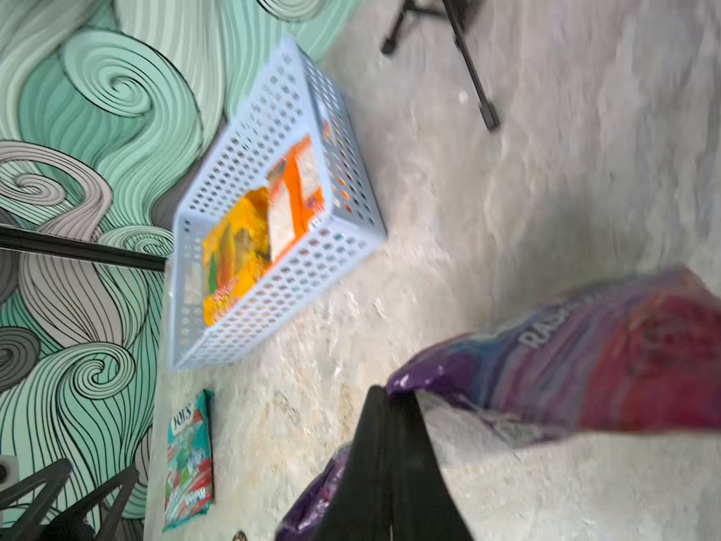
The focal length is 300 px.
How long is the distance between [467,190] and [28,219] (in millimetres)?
813

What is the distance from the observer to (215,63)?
46.8 centimetres

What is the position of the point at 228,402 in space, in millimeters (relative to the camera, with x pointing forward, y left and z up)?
(430, 180, -169)

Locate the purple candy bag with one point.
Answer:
(626, 355)

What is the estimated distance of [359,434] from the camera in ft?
0.244

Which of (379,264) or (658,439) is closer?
(658,439)

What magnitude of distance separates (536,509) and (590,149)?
0.219 metres

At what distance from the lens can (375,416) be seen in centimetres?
8.0

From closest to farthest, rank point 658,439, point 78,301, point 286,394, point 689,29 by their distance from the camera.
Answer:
point 658,439 → point 689,29 → point 286,394 → point 78,301

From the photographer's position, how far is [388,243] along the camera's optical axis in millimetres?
302

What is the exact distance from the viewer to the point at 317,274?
0.317 meters

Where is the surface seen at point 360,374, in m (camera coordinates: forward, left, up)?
(0.285, -0.001, -0.090)

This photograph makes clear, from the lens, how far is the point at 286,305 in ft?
1.157

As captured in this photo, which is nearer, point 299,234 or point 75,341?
point 299,234

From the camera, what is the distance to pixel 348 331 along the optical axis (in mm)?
309

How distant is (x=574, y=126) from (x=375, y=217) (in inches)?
6.91

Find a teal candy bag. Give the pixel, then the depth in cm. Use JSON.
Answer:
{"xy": [187, 460], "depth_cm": 46.7}

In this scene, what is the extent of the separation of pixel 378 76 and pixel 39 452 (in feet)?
2.888

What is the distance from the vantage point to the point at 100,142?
53.3 centimetres
